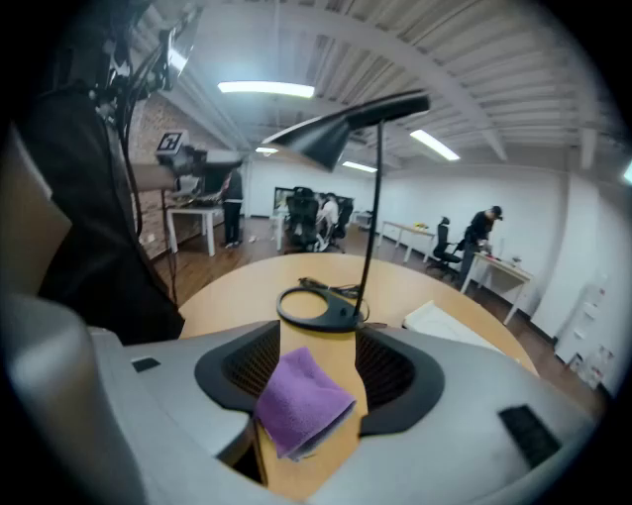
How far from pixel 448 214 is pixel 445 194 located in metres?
0.501

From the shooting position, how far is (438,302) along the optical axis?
0.435 metres

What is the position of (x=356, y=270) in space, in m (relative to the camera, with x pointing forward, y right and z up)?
(0.593, 0.165, -0.076)

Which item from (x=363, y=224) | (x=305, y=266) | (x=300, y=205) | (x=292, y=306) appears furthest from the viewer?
(x=363, y=224)

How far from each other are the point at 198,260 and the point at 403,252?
4.295 m

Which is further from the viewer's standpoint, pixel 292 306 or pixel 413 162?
pixel 413 162

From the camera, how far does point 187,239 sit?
244.3cm

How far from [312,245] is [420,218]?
3393 mm

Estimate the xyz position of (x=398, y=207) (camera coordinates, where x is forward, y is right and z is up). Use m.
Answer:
(4.320, 2.684, 1.462)

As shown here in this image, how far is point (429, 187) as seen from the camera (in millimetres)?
3167

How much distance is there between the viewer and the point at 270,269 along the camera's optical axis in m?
0.513

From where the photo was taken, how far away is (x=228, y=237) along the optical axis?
2.470 meters

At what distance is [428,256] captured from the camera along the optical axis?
323.1 cm

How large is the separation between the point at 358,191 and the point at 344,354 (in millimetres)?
5389

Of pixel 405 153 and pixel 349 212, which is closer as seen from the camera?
pixel 349 212

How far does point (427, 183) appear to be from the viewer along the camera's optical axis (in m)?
3.210

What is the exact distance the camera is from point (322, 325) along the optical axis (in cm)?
28.4

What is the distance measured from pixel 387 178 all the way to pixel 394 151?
3.915ft

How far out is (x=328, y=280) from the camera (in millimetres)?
496

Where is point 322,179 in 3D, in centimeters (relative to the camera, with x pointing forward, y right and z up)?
(467.2, 21.3, 245.3)

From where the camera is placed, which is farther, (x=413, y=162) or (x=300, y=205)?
(x=413, y=162)

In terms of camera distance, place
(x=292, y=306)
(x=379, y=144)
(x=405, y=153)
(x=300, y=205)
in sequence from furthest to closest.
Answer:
(x=405, y=153)
(x=300, y=205)
(x=292, y=306)
(x=379, y=144)

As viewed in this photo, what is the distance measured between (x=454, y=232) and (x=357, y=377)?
13.138 ft
